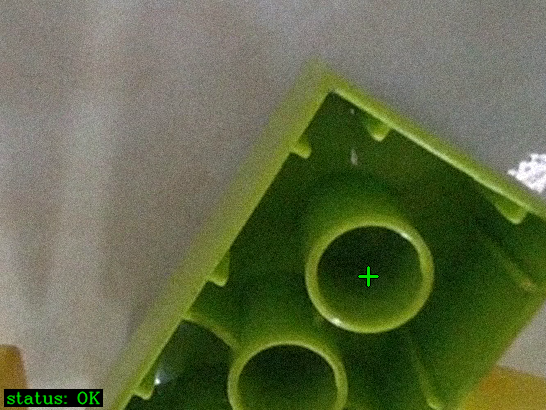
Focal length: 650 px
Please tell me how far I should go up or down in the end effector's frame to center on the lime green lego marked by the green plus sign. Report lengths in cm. 2.3 up
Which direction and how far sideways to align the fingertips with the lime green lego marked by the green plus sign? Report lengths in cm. 1.9 right
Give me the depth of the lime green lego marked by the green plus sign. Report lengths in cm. 7.8
